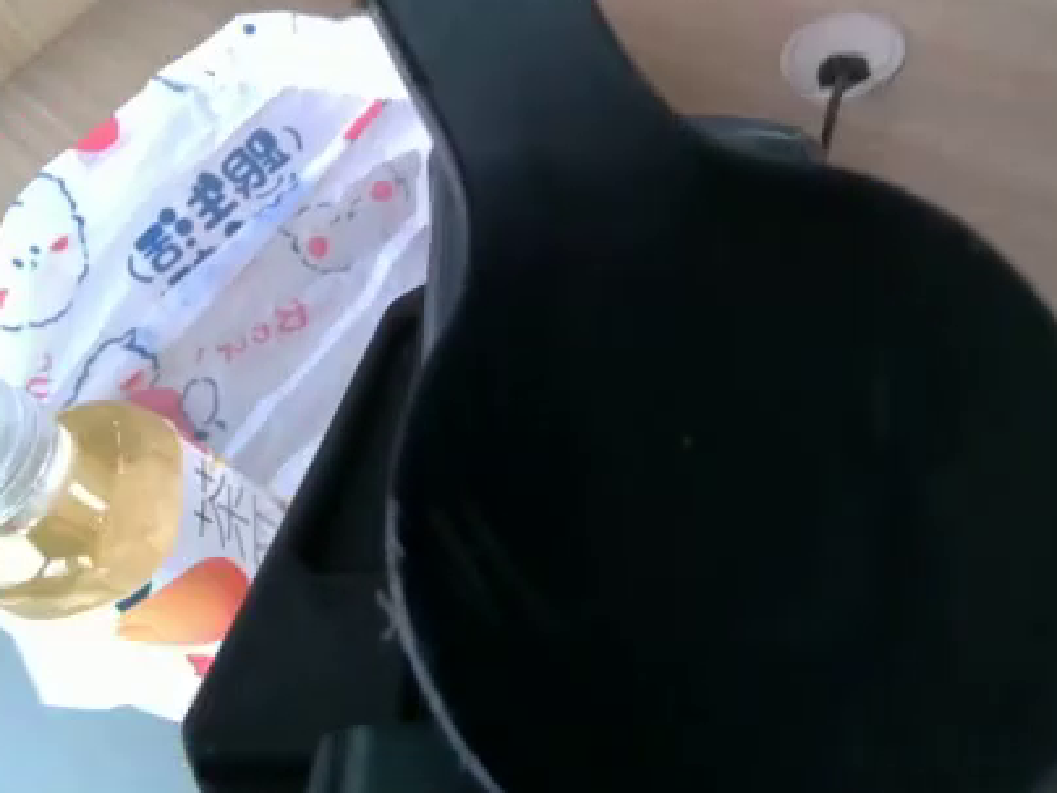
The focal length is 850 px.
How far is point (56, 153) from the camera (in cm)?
60.5
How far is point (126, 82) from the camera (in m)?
0.63
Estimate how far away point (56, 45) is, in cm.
69.1
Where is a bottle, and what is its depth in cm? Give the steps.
Position in the image: (103, 514)
Edge pixels: (55, 616), (97, 403)
Apparent size = sqrt((97 - 55)^2 + (616 - 403)^2) = 217 px
Actual size: about 6.1 cm
Distance = focal length * actual size / apparent size = 850 * 6.1 / 217 = 23.9 cm
